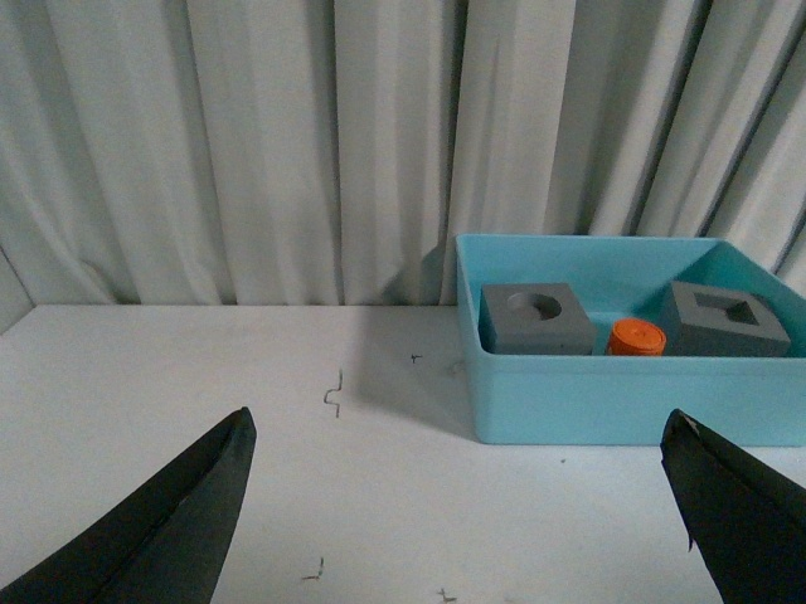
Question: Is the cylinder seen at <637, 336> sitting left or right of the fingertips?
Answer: right

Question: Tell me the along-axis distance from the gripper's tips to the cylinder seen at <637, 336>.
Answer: 307 millimeters

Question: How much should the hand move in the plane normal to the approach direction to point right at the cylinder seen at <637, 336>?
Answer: 207 millimeters to the right and 182 millimeters down

